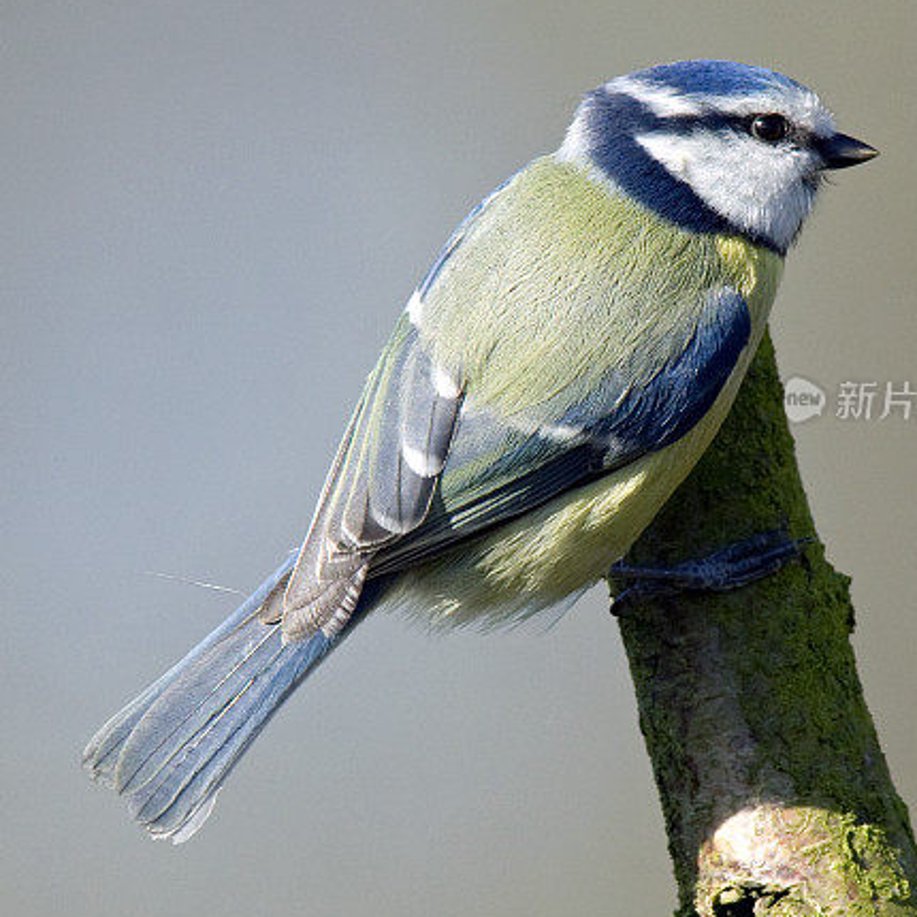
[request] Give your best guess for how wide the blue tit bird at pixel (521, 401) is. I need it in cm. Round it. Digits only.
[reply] 5
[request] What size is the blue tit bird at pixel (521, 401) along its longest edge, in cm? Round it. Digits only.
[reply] 11
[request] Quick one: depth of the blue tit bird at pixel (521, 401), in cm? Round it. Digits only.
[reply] 25
